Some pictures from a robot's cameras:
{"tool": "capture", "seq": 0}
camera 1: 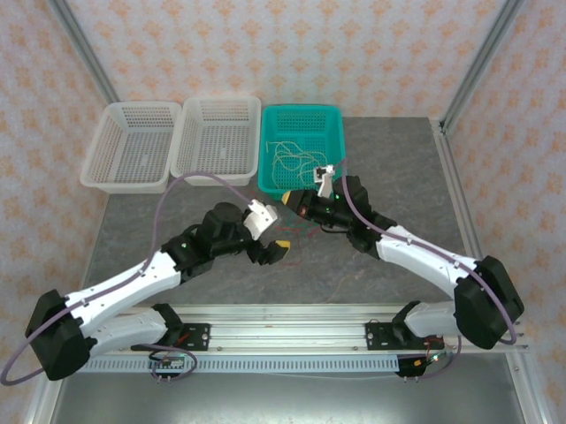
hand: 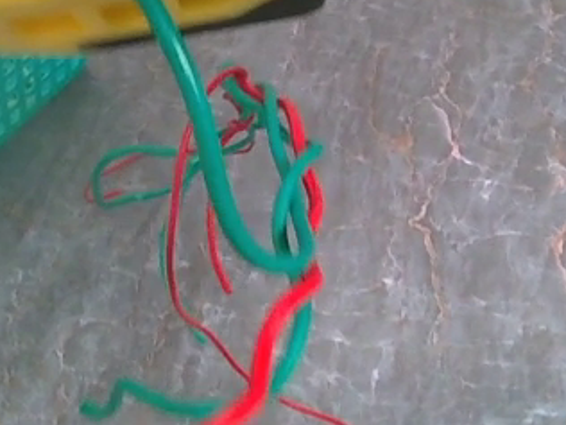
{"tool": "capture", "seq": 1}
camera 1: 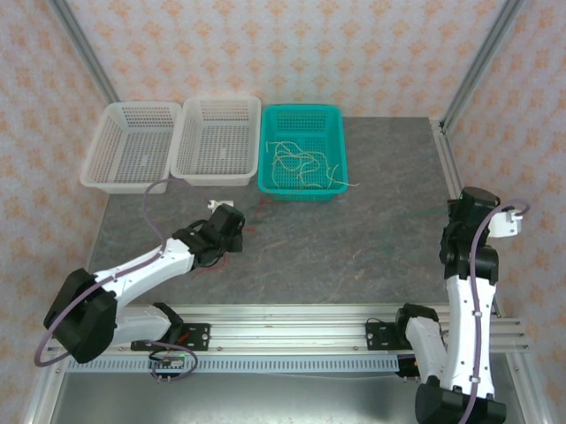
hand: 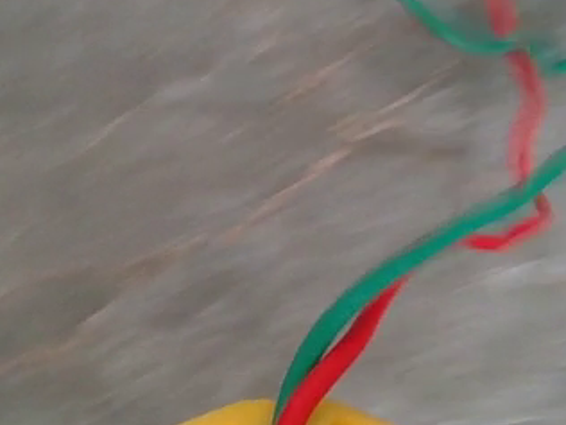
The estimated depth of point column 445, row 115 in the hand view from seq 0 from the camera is 36.7 cm.
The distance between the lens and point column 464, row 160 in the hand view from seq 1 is 17.8 cm.
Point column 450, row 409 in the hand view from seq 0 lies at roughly 28.7 cm from the camera.
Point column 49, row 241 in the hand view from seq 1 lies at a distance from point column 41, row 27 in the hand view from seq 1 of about 5.3 cm.
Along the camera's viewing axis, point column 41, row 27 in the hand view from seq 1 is 17.1 cm out.
